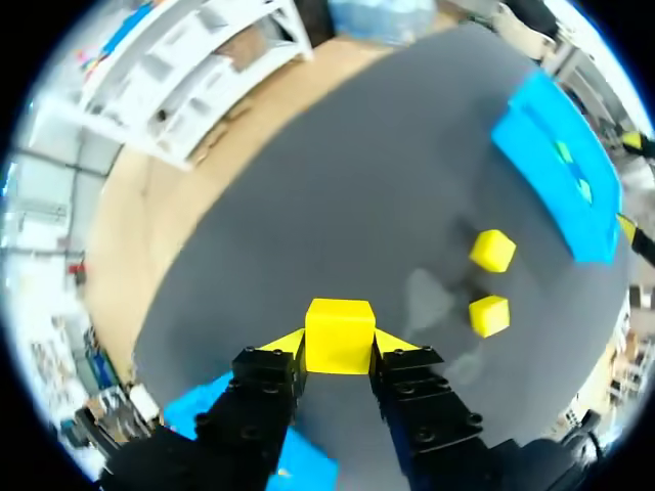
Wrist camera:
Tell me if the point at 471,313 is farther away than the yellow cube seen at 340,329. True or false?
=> True
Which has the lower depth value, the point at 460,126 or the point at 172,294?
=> point at 460,126
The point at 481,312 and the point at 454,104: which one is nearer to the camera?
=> point at 481,312
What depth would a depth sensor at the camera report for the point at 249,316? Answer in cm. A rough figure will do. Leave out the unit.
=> 23
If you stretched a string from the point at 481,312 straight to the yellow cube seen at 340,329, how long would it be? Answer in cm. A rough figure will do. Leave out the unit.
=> 16
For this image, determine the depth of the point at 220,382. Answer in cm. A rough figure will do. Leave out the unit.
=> 19
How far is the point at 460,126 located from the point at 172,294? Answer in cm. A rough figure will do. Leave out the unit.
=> 46
